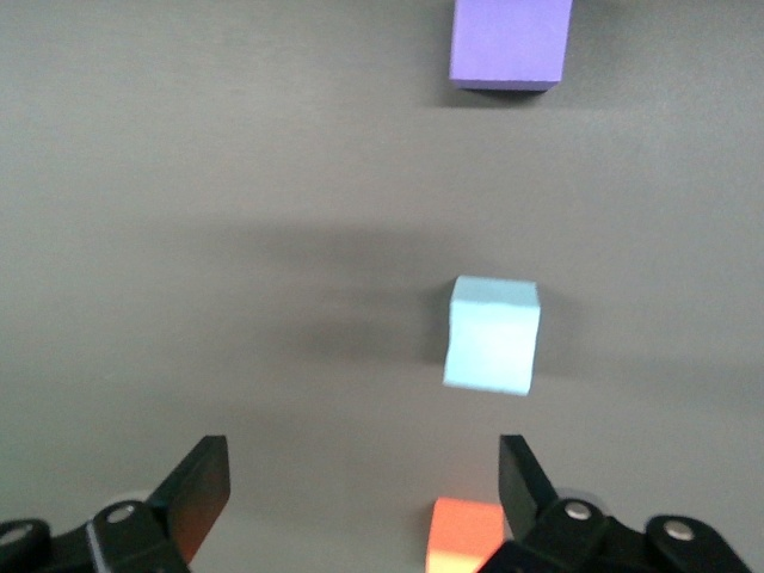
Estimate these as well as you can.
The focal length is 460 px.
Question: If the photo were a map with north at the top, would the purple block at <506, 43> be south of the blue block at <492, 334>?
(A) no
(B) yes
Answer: (A) no

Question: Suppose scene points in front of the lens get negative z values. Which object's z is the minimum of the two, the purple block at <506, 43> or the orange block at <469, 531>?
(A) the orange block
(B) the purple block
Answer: (A) the orange block

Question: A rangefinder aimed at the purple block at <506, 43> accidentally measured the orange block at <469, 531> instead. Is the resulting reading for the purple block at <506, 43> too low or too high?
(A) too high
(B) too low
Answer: (A) too high

